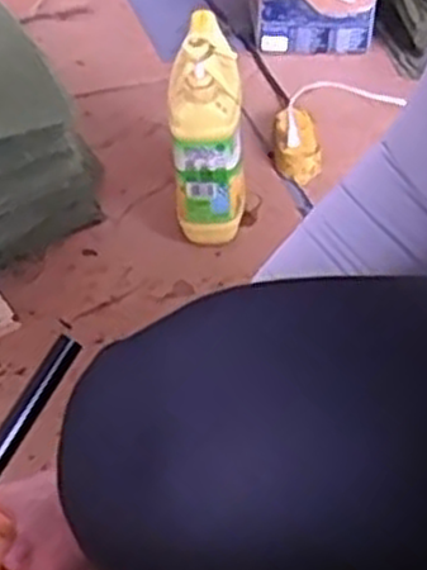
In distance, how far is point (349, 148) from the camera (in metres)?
1.25

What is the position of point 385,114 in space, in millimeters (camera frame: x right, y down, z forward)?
(231, -227, 1237)

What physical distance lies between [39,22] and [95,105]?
244 mm

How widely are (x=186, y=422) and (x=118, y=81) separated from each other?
3.634 ft

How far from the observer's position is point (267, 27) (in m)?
1.34

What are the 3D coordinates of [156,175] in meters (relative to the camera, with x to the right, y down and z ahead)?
(-0.070, -0.135, 1.159)

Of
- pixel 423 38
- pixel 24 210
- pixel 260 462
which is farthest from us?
pixel 423 38

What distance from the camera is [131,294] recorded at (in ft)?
3.30

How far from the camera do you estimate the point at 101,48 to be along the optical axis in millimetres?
1397

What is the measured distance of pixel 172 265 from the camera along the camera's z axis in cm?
103.9

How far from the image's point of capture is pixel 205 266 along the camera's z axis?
1.04 m

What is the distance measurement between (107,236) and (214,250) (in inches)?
5.06

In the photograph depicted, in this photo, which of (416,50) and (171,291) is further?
(416,50)

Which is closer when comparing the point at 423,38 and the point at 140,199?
the point at 140,199

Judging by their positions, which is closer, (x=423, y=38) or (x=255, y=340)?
(x=255, y=340)

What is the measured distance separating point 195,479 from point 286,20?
3.784 feet

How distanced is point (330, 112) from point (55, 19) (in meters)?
0.47

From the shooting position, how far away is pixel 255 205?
1.11 metres

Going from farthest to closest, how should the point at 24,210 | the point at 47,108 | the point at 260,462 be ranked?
1. the point at 24,210
2. the point at 47,108
3. the point at 260,462

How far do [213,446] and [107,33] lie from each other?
123.4cm

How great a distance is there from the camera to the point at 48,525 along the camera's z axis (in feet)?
1.34

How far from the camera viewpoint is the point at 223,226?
103.1 cm

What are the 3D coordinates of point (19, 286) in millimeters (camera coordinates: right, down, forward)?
(-209, 3, 1011)
